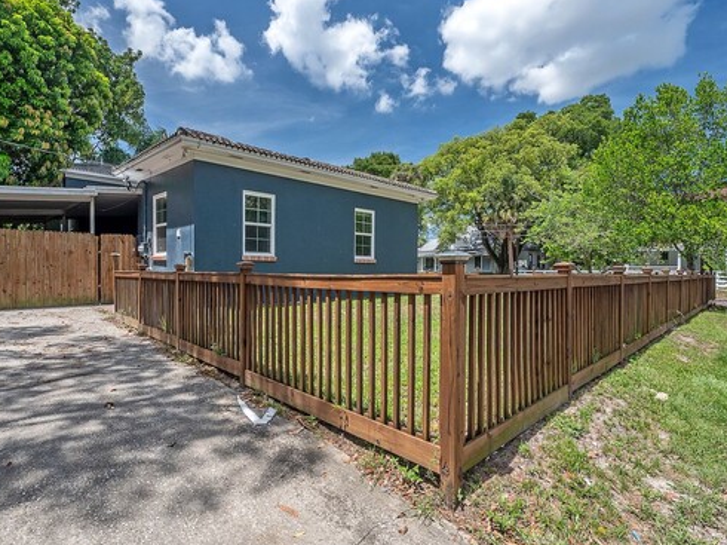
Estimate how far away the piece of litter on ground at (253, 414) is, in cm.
322.7
